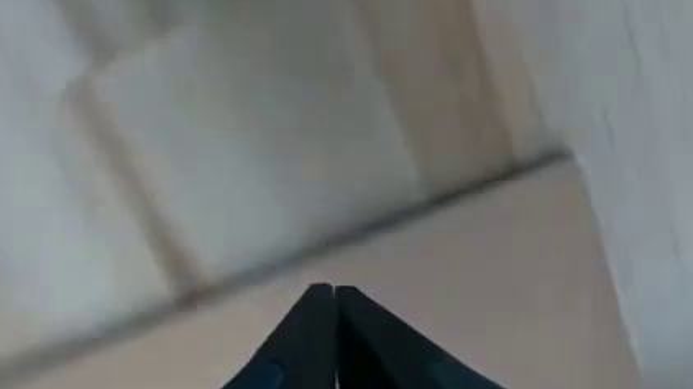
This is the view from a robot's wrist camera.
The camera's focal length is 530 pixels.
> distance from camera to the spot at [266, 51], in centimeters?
about 15 centimetres
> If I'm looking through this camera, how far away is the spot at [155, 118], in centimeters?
about 15 centimetres
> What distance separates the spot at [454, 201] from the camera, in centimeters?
about 17 centimetres
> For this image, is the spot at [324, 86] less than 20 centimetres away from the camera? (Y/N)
Y
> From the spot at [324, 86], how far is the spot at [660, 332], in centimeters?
about 15 centimetres
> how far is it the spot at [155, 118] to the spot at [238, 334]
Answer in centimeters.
about 8 centimetres
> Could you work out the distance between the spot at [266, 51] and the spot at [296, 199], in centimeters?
about 5 centimetres
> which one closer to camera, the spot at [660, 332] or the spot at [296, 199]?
the spot at [296, 199]
